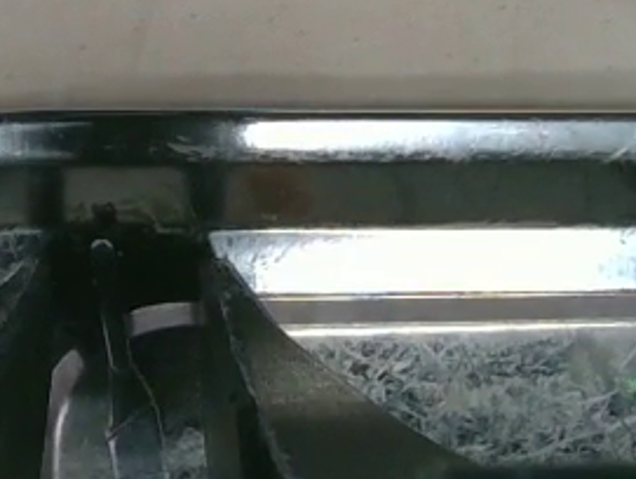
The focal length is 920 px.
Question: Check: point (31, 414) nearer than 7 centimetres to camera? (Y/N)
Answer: N

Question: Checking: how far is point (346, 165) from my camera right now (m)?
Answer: Depth: 0.150 metres.

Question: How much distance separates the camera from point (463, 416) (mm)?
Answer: About 172 millimetres from the camera.

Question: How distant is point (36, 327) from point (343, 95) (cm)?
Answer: The distance is about 6.2 centimetres.

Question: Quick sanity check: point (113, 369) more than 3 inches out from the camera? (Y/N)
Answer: Y

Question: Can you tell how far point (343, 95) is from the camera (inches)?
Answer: 5.9 inches.

